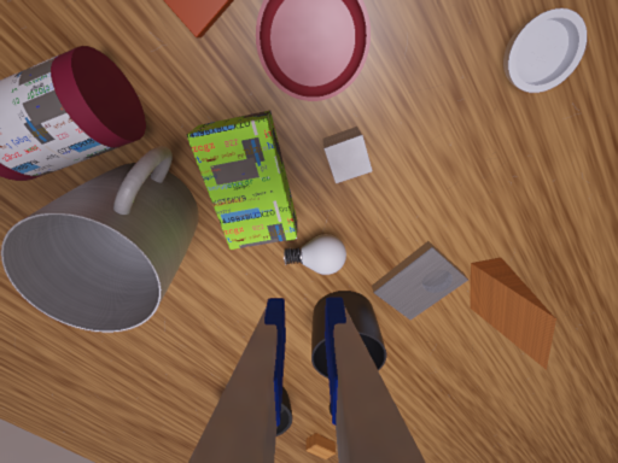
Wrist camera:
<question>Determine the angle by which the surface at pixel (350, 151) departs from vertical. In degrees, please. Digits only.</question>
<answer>90</answer>
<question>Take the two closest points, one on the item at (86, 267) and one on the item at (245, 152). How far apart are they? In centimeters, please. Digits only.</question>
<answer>1.5</answer>
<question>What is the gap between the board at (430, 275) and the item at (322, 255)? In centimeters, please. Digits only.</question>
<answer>5.6</answer>
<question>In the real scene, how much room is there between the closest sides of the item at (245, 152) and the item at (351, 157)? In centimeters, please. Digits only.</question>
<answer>3.7</answer>
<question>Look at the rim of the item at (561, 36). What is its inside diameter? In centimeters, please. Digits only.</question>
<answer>4.2</answer>
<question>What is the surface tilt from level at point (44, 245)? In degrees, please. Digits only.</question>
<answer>89</answer>
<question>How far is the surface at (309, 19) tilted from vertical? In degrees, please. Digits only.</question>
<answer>90</answer>
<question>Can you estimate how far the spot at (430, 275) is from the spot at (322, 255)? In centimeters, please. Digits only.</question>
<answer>13.0</answer>
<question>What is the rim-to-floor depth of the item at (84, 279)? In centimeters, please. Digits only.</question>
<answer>10.2</answer>
